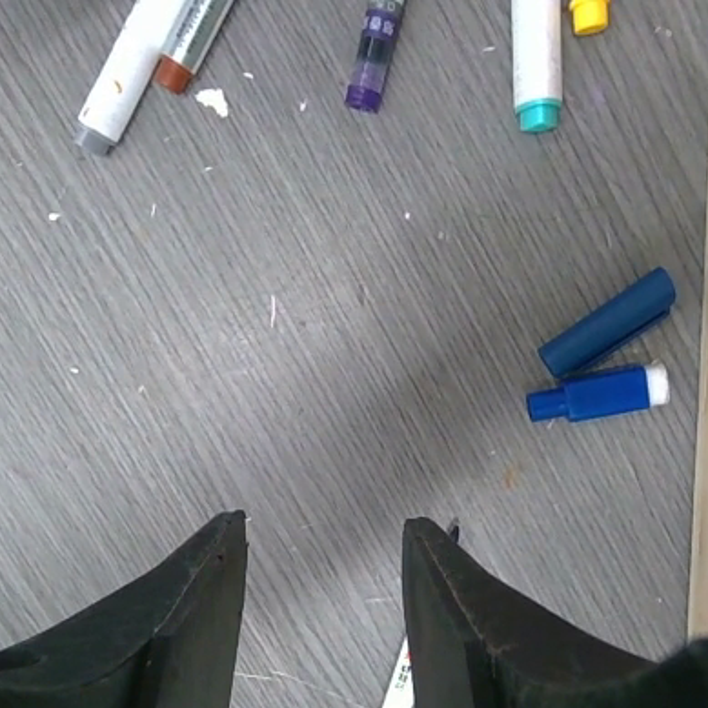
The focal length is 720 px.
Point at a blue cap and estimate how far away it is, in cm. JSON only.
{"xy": [643, 304], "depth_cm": 20.5}
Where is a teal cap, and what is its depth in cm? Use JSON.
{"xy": [537, 117], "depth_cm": 19.8}
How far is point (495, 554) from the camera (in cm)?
23.9
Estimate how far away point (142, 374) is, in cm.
23.7
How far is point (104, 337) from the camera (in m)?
0.235
